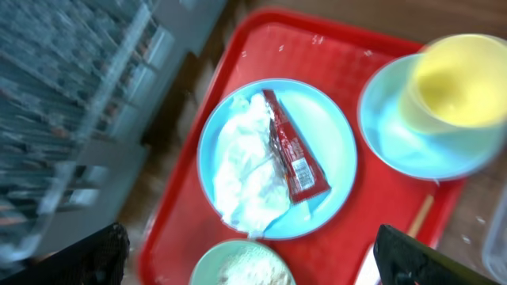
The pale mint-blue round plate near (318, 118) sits 0.24 m from the gripper's fingertips.
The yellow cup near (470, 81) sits 0.24 m from the gripper's fingertips.
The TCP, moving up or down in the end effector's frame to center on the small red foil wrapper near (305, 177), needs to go 0.09 m down.
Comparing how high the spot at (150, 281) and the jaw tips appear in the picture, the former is lower.
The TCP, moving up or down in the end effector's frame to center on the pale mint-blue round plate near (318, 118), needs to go 0.03 m down.
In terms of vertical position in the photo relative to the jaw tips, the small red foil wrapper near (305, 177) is further up.
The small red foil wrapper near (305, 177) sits 0.21 m from the gripper's fingertips.
